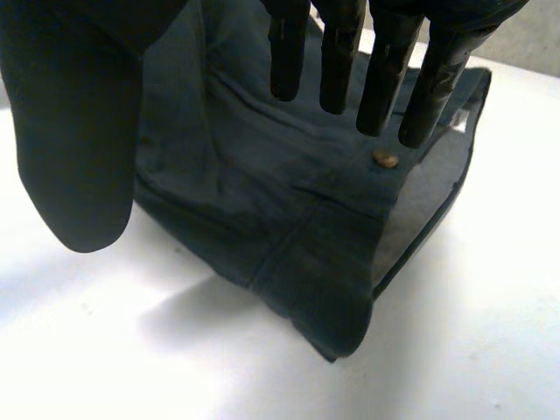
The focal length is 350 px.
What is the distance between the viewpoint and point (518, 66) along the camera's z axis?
59.3 centimetres

